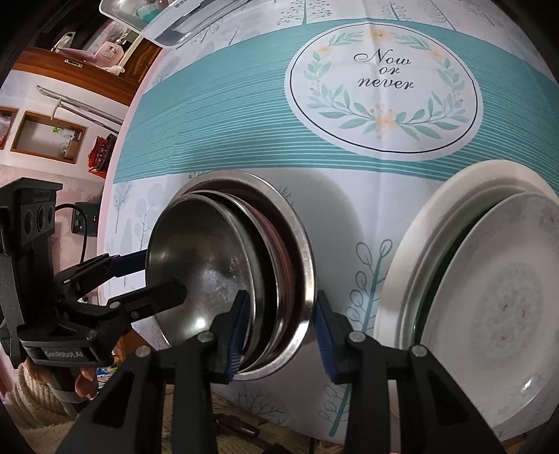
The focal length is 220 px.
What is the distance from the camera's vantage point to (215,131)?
0.690 ft

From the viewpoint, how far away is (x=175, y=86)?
10.55 inches

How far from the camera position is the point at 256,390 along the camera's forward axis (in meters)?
0.174

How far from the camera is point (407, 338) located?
0.111 m

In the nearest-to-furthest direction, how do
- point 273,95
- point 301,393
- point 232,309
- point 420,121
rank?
point 232,309 < point 420,121 < point 301,393 < point 273,95

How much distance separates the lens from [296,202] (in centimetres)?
16.6

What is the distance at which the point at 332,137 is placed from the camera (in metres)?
0.155

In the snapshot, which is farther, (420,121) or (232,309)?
(420,121)

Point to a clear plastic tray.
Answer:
(167,21)

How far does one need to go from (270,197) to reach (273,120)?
107 mm

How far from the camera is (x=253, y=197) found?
0.125m

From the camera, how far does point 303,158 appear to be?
0.164 metres

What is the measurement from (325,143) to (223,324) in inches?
5.86

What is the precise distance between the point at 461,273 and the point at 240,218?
0.141 metres

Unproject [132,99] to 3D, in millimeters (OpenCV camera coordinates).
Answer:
(-852, -817, 801)

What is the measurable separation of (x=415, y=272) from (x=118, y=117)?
167.6 cm

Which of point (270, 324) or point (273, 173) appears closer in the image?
point (270, 324)

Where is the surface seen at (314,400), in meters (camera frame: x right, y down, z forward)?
(0.030, 0.141, 0.149)
